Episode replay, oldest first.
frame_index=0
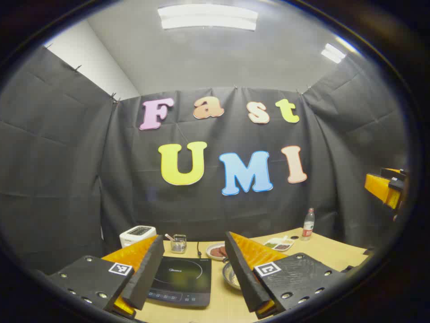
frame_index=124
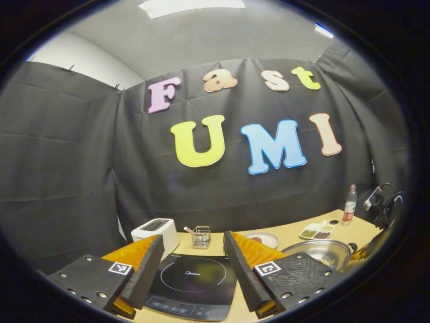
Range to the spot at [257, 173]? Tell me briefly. Roughly 79.6 cm from the viewpoint.
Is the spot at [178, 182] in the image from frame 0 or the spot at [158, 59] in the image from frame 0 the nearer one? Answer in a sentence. The closer one is the spot at [178, 182] in the image from frame 0.
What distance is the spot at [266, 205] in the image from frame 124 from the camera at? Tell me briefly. Close to 77.0 cm.
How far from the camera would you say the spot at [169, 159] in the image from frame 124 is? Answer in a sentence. That's 86.7 cm.
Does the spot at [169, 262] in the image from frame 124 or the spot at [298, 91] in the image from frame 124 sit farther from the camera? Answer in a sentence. The more distant is the spot at [298, 91] in the image from frame 124.
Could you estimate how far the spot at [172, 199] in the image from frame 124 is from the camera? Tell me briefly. Estimated at 84.0 cm.
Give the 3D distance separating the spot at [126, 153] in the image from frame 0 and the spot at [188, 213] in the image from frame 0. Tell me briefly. Best guess: 71.2 cm.
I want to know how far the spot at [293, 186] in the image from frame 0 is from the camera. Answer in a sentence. The spot at [293, 186] in the image from frame 0 sits about 97.4 cm away.
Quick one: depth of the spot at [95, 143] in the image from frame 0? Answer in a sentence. The camera is 85.9 cm from the spot at [95, 143] in the image from frame 0.
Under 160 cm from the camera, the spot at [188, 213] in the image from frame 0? yes
